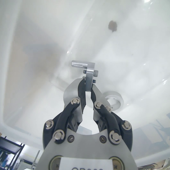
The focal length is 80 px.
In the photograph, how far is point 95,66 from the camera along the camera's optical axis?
0.135 m

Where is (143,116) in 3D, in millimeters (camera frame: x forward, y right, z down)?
(190, 148, 80)

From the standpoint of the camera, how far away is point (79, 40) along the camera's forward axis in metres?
0.116

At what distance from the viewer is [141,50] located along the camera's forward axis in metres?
0.117

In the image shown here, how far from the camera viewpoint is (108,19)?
101 mm

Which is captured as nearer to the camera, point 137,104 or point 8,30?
point 8,30

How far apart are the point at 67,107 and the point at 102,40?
10.6cm

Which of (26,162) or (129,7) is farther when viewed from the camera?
(26,162)

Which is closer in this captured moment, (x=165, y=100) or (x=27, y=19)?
(x=27, y=19)

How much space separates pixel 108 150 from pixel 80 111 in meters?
0.048

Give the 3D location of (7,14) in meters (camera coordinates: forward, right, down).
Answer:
(0.093, -0.111, -0.102)

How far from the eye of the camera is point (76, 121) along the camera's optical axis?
0.093m

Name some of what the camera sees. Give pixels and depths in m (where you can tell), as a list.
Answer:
- bracket (86, 67): 0.126 m
- loose metal ring (114, 99)

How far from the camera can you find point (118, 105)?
0.553 ft

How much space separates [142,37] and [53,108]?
0.223m

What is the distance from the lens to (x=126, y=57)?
12.4 centimetres

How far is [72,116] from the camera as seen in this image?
0.081 m

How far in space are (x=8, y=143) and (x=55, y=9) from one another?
5.909 feet
